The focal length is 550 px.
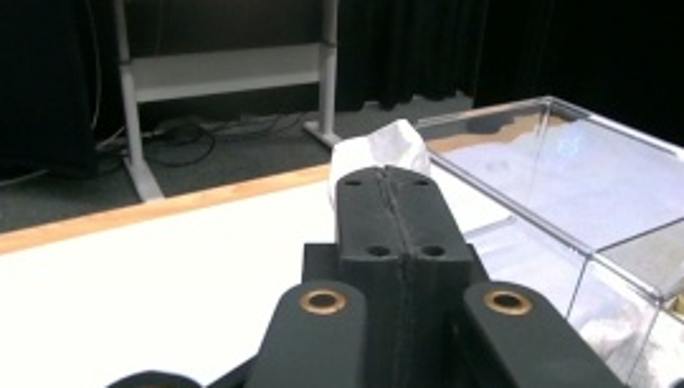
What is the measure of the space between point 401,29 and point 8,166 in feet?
5.260

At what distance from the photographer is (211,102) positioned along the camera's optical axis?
7.213 feet

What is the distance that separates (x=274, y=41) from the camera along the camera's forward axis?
2.060 metres

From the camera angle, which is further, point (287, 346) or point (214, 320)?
point (214, 320)

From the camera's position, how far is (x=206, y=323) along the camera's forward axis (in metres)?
0.349

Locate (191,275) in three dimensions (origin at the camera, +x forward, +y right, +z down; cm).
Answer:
(39.0, -10.8, 5.8)

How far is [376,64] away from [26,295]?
2211mm

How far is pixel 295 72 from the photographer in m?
1.990

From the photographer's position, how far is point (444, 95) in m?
2.680

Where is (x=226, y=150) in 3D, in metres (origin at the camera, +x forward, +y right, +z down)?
(2.027, -0.428, -0.160)

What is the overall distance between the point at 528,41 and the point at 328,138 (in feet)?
2.755

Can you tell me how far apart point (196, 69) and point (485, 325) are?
6.087 feet

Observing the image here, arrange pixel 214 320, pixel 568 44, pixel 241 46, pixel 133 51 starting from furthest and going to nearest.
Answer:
pixel 241 46
pixel 133 51
pixel 568 44
pixel 214 320

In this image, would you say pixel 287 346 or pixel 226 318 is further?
pixel 226 318

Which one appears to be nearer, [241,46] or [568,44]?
[568,44]

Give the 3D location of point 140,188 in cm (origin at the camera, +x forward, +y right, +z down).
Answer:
(166.3, -61.6, -1.6)

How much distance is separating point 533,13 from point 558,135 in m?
1.236

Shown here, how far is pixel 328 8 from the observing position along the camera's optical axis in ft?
6.274

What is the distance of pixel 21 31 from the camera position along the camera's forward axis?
1.381m

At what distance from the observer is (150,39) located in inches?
72.03

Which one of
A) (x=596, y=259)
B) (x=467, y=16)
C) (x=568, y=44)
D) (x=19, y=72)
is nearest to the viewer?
(x=596, y=259)

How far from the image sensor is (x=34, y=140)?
5.101ft

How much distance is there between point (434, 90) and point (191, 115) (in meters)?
1.151
